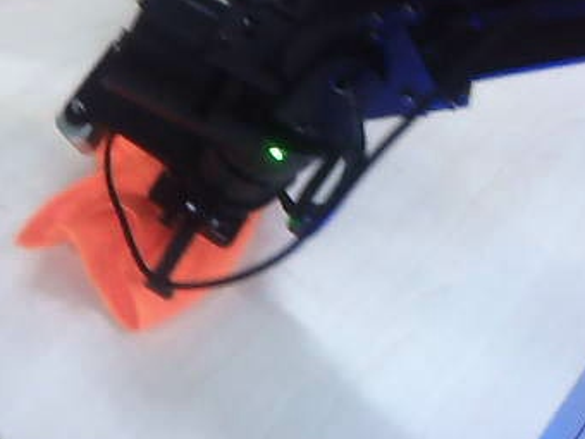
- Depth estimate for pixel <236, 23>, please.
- It's 13.7 inches away.
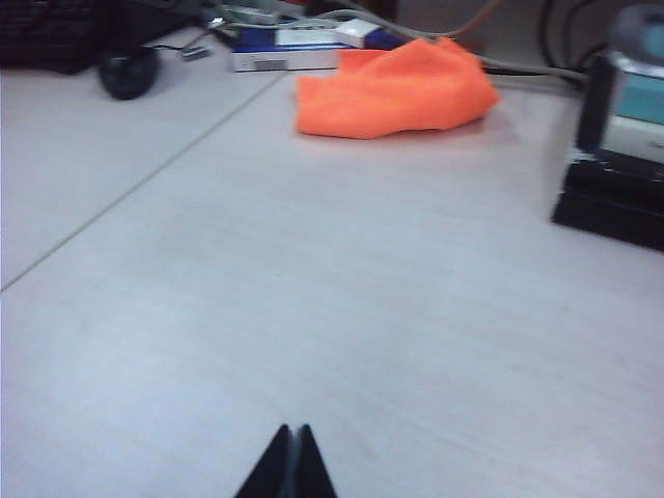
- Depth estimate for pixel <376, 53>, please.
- It's 20.8 inches away.
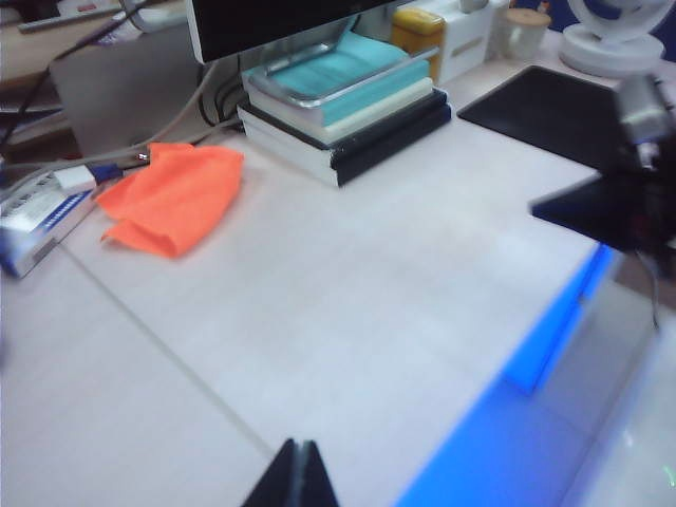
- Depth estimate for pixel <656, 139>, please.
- It's 13.7 inches away.
